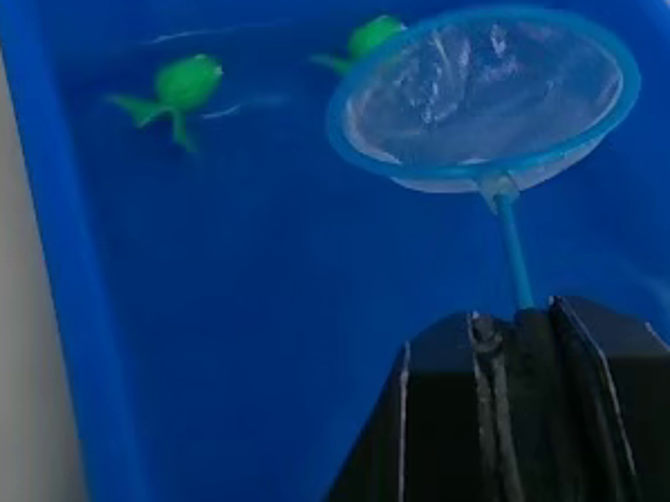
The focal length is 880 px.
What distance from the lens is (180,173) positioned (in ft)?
0.934

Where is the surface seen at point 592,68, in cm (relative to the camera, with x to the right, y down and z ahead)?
(6.4, -4.6, 21.3)

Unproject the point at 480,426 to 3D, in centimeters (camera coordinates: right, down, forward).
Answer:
(1.1, 1.3, 6.6)

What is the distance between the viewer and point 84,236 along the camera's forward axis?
0.663 feet

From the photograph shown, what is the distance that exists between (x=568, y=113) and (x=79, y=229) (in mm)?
116

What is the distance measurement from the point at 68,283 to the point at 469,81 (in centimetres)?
10.6

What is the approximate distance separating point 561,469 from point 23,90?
19.6 cm

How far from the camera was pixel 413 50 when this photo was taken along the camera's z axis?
228mm

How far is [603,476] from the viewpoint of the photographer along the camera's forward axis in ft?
0.204

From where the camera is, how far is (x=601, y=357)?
71 mm

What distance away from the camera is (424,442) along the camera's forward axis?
2.55 inches

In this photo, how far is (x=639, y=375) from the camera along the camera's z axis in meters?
0.069

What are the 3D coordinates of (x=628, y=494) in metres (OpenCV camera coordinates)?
(0.021, 0.017, 0.059)

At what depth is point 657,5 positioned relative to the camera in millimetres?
271

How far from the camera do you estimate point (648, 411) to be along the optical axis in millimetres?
65
